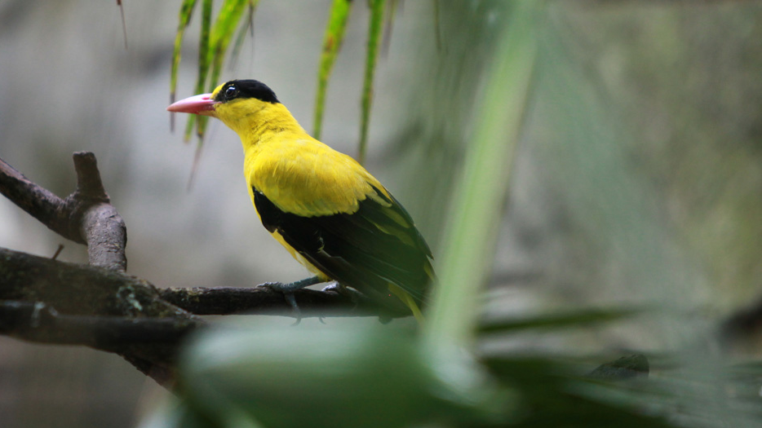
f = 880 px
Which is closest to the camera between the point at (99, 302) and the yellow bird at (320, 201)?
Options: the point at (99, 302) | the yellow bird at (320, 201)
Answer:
the point at (99, 302)
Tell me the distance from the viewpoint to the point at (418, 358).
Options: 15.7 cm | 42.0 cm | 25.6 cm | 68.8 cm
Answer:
15.7 cm
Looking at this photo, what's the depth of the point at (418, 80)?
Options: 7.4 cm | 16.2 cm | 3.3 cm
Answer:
16.2 cm
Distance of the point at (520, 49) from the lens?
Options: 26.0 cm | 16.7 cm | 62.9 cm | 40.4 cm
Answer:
16.7 cm
